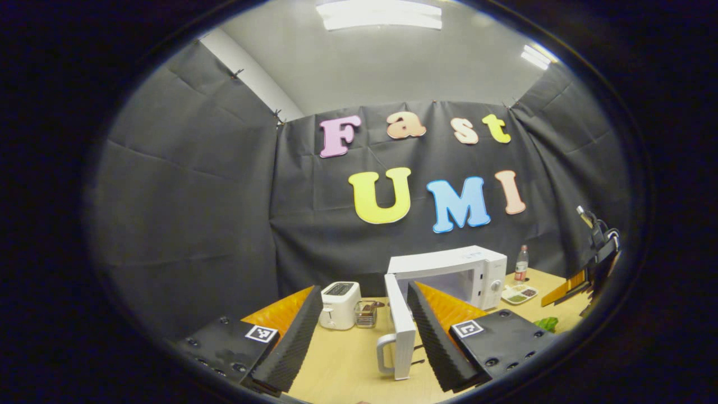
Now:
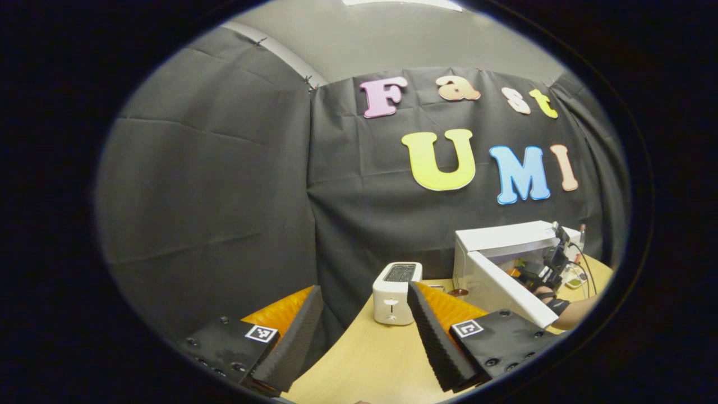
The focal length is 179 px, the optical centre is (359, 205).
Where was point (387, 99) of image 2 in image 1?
[341, 139]
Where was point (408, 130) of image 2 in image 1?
[355, 170]
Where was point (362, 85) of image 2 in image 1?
[322, 124]
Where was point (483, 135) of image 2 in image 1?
[423, 171]
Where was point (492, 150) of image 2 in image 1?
[430, 185]
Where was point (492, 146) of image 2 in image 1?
[430, 181]
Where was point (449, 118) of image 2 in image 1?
[393, 157]
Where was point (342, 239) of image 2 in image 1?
[298, 262]
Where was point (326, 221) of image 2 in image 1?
[284, 247]
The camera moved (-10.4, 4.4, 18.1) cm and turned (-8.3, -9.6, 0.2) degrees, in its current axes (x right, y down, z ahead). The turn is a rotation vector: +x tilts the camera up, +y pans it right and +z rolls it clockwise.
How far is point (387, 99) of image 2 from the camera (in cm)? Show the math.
In image 1: (341, 139)
Lens distortion: too large to triangulate
Depth by eye ≈ 88.9 cm
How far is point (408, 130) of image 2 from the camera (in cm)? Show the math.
In image 1: (355, 170)
Lens distortion: too large to triangulate
Depth by eye ≈ 82.3 cm
